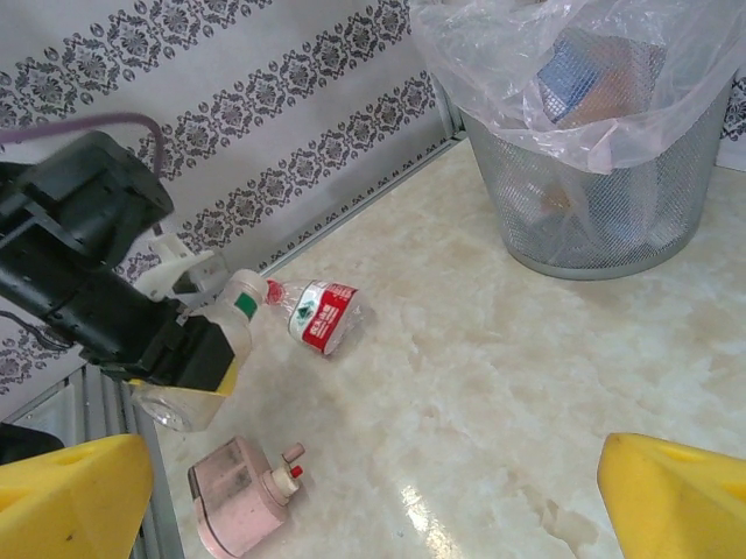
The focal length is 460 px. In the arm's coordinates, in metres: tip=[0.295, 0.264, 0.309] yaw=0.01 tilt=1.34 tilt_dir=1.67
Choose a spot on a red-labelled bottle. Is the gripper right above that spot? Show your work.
Red-labelled bottle: pixel (322, 317)
Where the gripper would land: below the picture
Error right in the picture ~ -0.149 m
Error up in the picture ~ 0.323 m
Picture right, in the arm's axes = (cos(yaw), sin(yaw)) = (cos(0.01), sin(0.01)) = (1.000, 0.010)
Picture up, in the arm's axes = (-sin(yaw), cos(yaw)) = (-0.010, 1.000)
Move = error right * picture right + error up * picture up = -0.149 * (1.000, 0.010) + 0.323 * (-0.010, 1.000) = (-0.152, 0.322) m
Target = tip + move = (0.295, 0.264) + (-0.152, 0.322) = (0.143, 0.586) m
Length of the move = sqrt((-0.152)**2 + 0.322**2) = 0.356 m
Lined up (within 0.02 m)? 0.356 >= 0.02, so no
